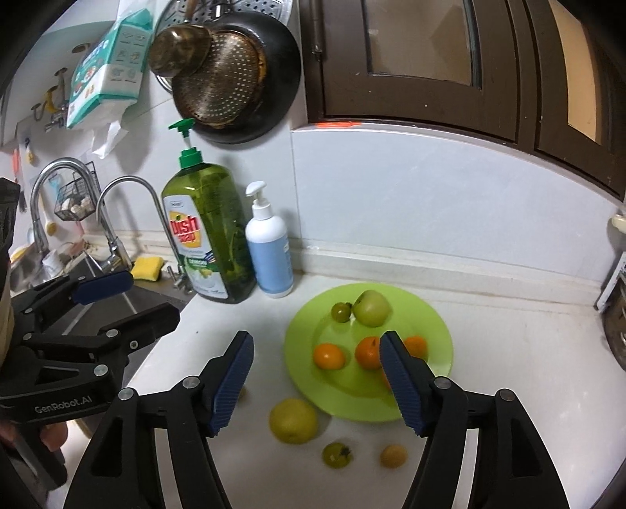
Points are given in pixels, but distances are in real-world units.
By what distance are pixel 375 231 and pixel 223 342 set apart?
0.291 metres

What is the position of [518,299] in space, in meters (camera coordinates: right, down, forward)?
(0.387, 0.058, 0.338)

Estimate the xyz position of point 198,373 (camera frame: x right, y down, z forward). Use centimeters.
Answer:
(-16.2, 14.3, 28.1)

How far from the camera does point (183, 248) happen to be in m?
0.326

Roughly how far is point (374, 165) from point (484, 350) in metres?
0.313

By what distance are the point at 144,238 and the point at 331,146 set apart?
0.562m

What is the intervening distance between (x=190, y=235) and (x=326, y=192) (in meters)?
0.213

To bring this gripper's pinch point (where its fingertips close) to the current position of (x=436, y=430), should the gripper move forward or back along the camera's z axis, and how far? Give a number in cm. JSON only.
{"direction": "back", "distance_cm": 7.8}

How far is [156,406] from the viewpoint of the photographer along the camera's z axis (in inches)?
2.36

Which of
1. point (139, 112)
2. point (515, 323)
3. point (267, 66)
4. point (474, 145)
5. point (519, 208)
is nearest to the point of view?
point (267, 66)

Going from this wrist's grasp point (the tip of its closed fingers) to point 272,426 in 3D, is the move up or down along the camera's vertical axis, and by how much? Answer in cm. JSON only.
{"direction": "down", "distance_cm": 11.8}

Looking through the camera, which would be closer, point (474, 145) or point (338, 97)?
point (474, 145)

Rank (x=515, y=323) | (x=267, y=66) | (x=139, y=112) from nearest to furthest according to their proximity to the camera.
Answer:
1. (x=267, y=66)
2. (x=515, y=323)
3. (x=139, y=112)

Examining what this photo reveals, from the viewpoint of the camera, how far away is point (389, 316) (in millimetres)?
341

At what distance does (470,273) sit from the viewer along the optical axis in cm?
34.9

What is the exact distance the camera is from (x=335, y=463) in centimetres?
17.5

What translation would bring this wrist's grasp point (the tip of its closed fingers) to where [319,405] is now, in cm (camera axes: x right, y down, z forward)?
(0.2, 10.8, 10.0)

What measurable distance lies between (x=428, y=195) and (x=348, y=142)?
0.138 metres

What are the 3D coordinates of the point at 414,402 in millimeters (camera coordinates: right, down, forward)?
(34, 46, 70)

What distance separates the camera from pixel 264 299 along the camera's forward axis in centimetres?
39.6

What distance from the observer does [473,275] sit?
349 millimetres

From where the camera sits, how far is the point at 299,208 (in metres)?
0.388

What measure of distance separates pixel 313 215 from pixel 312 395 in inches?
10.70

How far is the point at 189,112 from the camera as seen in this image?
0.909ft

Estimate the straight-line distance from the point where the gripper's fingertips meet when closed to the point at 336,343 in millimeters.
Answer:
195

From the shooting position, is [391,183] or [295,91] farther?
[391,183]
